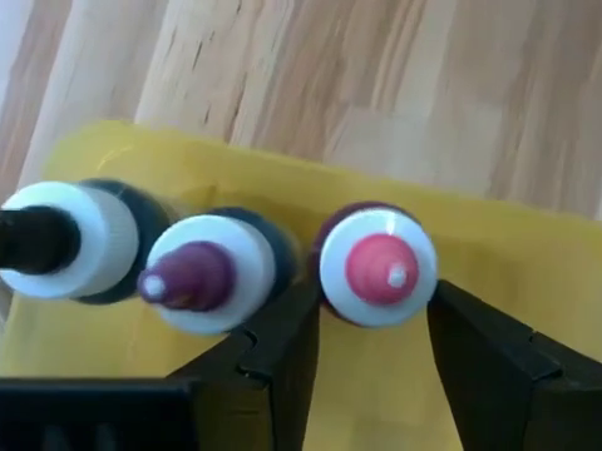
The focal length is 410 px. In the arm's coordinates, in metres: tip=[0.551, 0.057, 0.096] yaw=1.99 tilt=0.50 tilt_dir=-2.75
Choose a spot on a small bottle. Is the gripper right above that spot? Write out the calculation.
Small bottle: pixel (375, 269)
Where the gripper would land: (381, 300)
Offset right in the picture ~ -0.004 m
Offset up in the picture ~ 0.007 m
Picture right, in the arm's axes = (cos(yaw), sin(yaw)) = (cos(1.99), sin(1.99)) = (-0.407, 0.913)
Picture up, in the arm's axes = (-sin(yaw), cos(yaw)) = (-0.913, -0.407)
Move = offset right * picture right + offset up * picture up = -0.004 * (-0.407, 0.913) + 0.007 * (-0.913, -0.407) = (-0.005, -0.007) m
New position = tip + move = (0.551, 0.057) + (-0.005, -0.007) = (0.546, 0.050) m
Length of the move = sqrt((-0.005)**2 + (-0.007)**2) = 0.009 m
Lined up (within 0.02 m)? 0.009 < 0.02, so yes
